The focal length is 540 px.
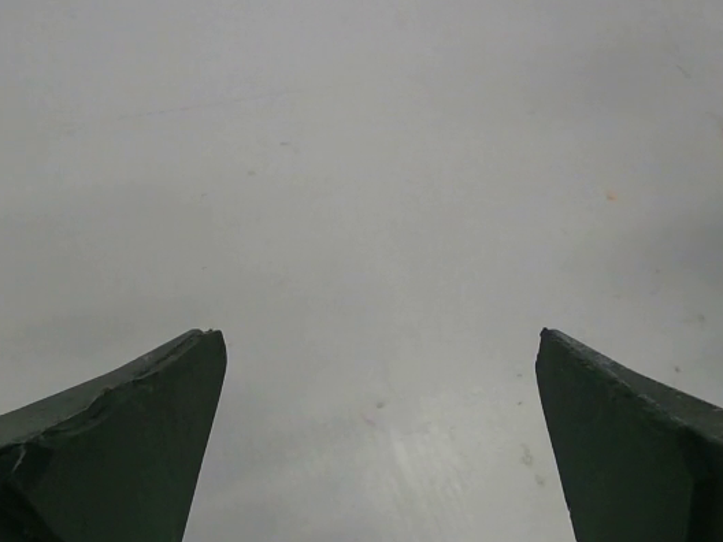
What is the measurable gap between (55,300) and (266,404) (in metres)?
0.111

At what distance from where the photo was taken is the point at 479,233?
0.317 meters

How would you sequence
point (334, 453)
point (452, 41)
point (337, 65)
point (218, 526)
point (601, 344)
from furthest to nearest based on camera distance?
point (452, 41)
point (337, 65)
point (601, 344)
point (334, 453)
point (218, 526)

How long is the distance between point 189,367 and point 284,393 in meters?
0.140

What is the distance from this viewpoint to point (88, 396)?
96 mm

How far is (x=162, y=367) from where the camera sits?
0.113 metres

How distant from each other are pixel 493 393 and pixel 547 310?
6.2cm

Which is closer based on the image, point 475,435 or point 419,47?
point 475,435

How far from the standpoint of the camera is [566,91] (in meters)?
0.375

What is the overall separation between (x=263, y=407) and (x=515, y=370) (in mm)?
135

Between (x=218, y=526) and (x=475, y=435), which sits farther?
(x=475, y=435)

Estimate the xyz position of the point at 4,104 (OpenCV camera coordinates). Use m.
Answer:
(-0.188, -0.088, 0.287)

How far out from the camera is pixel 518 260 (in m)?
0.316

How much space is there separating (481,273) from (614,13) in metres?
0.268

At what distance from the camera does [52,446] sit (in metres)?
0.075

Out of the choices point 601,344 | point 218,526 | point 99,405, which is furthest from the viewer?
point 601,344

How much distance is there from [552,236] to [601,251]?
3.4cm

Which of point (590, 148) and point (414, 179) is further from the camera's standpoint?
point (590, 148)

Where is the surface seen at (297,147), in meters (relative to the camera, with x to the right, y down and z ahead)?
(-0.037, -0.072, 0.314)

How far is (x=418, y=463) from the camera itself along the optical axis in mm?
261

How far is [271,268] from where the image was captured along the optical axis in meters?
0.283

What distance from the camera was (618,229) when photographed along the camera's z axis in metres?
0.339

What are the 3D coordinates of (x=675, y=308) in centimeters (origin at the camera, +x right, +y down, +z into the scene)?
(19.6, 2.3, 32.6)
